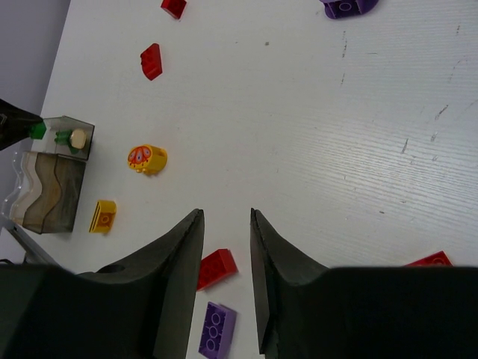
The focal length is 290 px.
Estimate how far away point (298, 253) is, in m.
0.091
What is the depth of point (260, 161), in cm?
38.0
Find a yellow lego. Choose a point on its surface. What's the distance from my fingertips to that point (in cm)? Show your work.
Where the fingertips would meet: at (226, 216), depth ≈ 14.9 cm
Yellow lego: at (146, 158), depth ≈ 46.4 cm
Forward = object depth − fingertip depth = 46.4 − 14.9 = 31.5 cm
Right of the fingertips ≈ -14.0 cm
Down from the fingertips ≈ -5.6 cm
Total distance = √(forward² + right² + down²) = √(31.5² + (-14.0)² + (-5.6)²) = 34.9 cm
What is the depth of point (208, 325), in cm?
36.2
